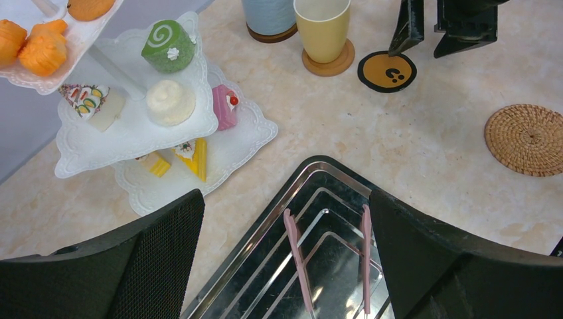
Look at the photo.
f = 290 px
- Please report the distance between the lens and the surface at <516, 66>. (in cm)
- 43.1 cm
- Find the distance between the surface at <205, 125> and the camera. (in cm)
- 32.8 cm
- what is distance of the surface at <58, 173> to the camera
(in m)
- 0.320 m
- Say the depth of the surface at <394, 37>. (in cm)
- 41.0 cm
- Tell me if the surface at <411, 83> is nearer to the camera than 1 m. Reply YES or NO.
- YES
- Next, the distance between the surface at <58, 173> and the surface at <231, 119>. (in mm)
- 234 mm
